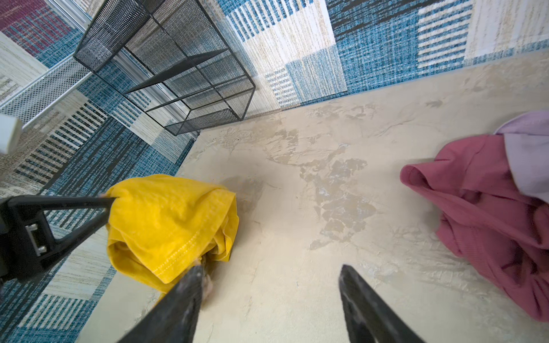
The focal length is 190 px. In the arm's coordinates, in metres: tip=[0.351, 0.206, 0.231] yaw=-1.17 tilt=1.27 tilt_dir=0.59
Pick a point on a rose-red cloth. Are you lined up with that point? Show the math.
Rose-red cloth: at (494, 222)
Spot straight below the gripper: (359, 326)
Offset right in the picture ≈ 0.152 m
Offset up in the picture ≈ 0.059 m
Picture right, in the arm's axes = (cos(yaw), sin(yaw)) = (cos(-1.17), sin(-1.17)) = (0.390, -0.921)
Picture up, in the arm's axes = (-sin(yaw), cos(yaw)) = (0.921, 0.390)
Move = offset right * picture right + offset up * picture up = 0.152 * (0.390, -0.921) + 0.059 * (0.921, 0.390) = (0.114, -0.117) m
New position = tip + move = (0.351, 0.206) + (0.114, -0.117) = (0.465, 0.089) m
Length of the move = sqrt(0.114^2 + (-0.117)^2) = 0.163 m
Lined up (within 0.02 m)? 0.163 >= 0.02, so no
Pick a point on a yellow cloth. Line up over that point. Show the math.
Yellow cloth: at (172, 218)
Spot straight below the gripper: (359, 326)
Offset right in the picture ≈ -0.142 m
Offset up in the picture ≈ 0.084 m
Picture right, in the arm's axes = (cos(yaw), sin(yaw)) = (cos(-1.17), sin(-1.17)) = (0.390, -0.921)
Picture up, in the arm's axes = (-sin(yaw), cos(yaw)) = (0.921, 0.390)
Move = offset right * picture right + offset up * picture up = -0.142 * (0.390, -0.921) + 0.084 * (0.921, 0.390) = (0.022, 0.164) m
New position = tip + move = (0.351, 0.206) + (0.022, 0.164) = (0.373, 0.370) m
Length of the move = sqrt(0.022^2 + 0.164^2) = 0.165 m
Already lined up (within 0.02 m)? 0.165 >= 0.02, so no
